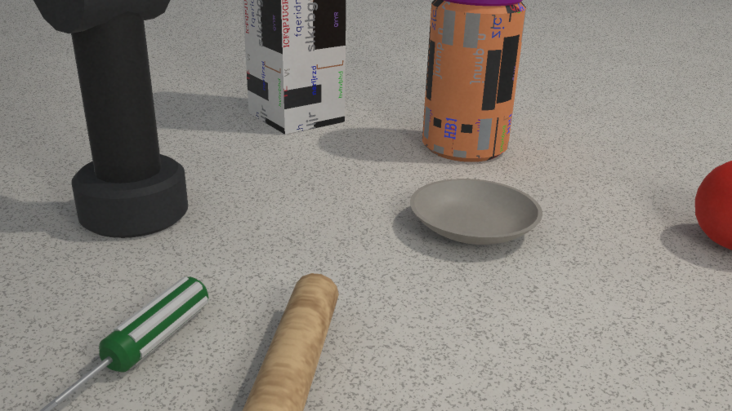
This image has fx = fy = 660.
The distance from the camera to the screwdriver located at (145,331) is thirty-three centimetres.
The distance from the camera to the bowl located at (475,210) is forty-nine centimetres.
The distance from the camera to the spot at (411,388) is thirty-two centimetres.
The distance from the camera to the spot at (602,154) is sixty centimetres.
